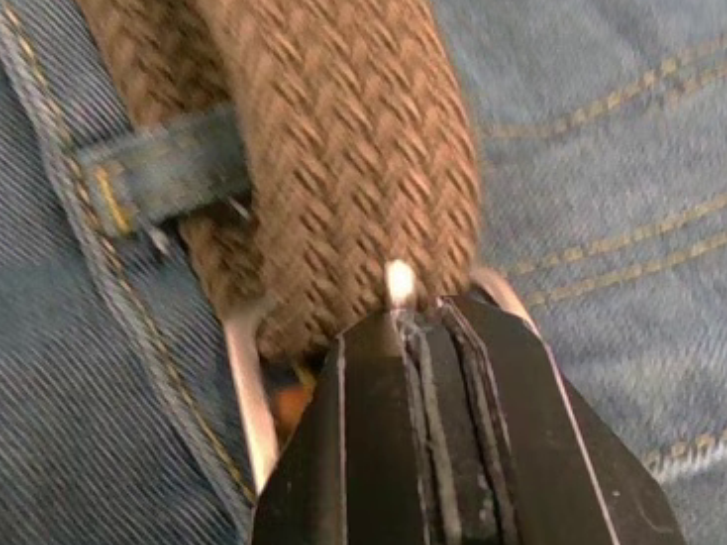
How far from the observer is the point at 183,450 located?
104 mm

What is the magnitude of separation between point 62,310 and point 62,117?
0.094 ft

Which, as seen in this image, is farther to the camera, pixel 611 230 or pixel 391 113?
pixel 611 230

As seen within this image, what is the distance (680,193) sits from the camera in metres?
0.123

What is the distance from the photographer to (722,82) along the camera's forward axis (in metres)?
0.134

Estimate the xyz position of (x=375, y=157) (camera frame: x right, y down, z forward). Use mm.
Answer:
(1, -13, 90)

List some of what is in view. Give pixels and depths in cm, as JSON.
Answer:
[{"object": "silver buckle", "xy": [252, 397], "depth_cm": 9.4}, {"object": "braided belt", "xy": [290, 100], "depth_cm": 9.1}]

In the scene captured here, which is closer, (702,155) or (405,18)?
(405,18)

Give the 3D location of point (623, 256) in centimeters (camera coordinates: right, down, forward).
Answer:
(3.9, -0.2, 11.8)

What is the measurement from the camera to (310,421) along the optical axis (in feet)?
0.221

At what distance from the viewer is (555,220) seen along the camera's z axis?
0.121m

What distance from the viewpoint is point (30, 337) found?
112mm

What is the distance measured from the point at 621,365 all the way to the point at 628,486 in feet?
0.162

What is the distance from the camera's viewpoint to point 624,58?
13.7 cm

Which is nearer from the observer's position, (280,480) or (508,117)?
(280,480)

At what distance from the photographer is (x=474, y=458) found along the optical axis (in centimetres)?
6.4

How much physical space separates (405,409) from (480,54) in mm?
90

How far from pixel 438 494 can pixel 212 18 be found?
0.063 m
